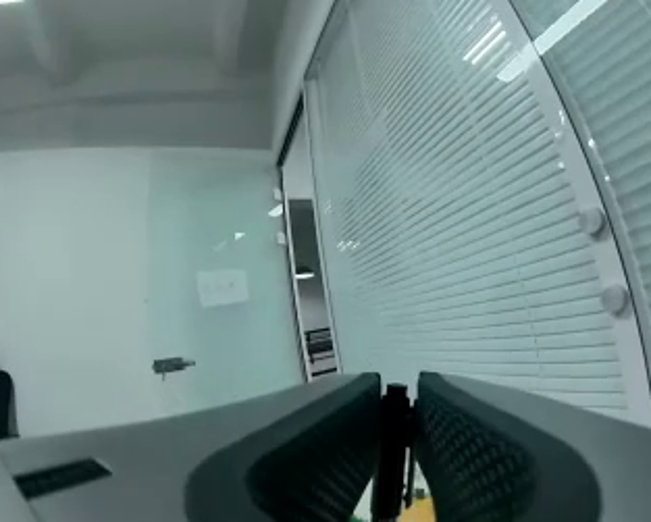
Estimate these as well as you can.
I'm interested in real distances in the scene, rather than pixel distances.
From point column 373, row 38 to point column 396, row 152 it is 43cm.
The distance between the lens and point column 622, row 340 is 26cm.
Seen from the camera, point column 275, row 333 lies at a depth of 190cm.
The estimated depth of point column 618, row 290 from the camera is 25cm.
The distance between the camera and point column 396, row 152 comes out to 75cm.
